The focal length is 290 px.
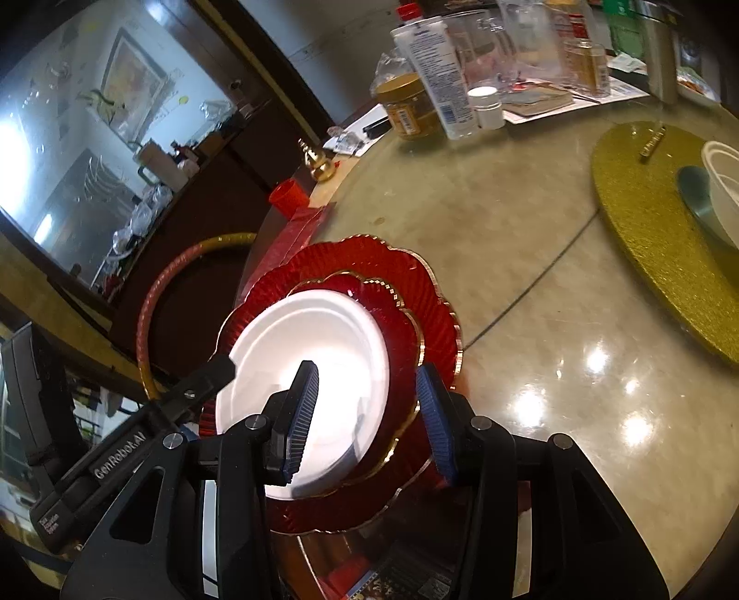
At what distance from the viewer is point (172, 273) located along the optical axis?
2.679 feet

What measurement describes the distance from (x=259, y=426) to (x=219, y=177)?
119.4cm

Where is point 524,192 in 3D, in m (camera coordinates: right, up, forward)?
(0.162, 0.112, 0.243)

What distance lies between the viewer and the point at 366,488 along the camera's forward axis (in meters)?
0.115

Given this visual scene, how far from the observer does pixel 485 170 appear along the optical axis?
283 mm

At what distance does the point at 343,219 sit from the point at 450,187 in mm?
138

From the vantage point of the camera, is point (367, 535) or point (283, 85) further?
point (283, 85)

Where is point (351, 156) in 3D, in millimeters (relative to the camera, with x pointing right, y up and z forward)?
(-27, 257, 455)

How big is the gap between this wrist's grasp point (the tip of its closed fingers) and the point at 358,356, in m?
0.044

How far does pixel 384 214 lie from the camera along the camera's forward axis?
12.60 inches

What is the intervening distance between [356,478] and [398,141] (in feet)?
1.466

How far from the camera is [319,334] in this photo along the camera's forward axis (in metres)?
0.192

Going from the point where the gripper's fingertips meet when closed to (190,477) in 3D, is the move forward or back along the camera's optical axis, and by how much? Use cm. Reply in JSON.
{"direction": "back", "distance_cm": 7.0}

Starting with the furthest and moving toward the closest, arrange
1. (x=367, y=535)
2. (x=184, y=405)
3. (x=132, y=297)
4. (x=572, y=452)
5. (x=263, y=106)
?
(x=263, y=106) → (x=132, y=297) → (x=367, y=535) → (x=184, y=405) → (x=572, y=452)

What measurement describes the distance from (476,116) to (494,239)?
0.172 metres

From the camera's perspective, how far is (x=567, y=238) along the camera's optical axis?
19.8cm

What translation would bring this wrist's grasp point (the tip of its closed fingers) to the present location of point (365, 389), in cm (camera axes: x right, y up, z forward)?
(-0.2, -1.5, 3.6)

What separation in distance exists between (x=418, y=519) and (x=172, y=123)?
1.436 metres

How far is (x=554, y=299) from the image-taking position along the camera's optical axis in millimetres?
184

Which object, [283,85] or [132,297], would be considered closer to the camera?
[132,297]

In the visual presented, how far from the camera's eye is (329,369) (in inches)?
7.46

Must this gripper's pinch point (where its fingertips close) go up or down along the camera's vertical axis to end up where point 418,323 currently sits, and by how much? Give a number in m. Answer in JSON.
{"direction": "up", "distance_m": 0.025}

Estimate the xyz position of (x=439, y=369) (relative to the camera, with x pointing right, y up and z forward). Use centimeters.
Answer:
(3.5, -3.2, 13.2)

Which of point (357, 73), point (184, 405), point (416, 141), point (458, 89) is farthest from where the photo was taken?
point (357, 73)

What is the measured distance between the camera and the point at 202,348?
92.7 centimetres

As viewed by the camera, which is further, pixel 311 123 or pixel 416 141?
pixel 311 123

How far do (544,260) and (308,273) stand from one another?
0.196m
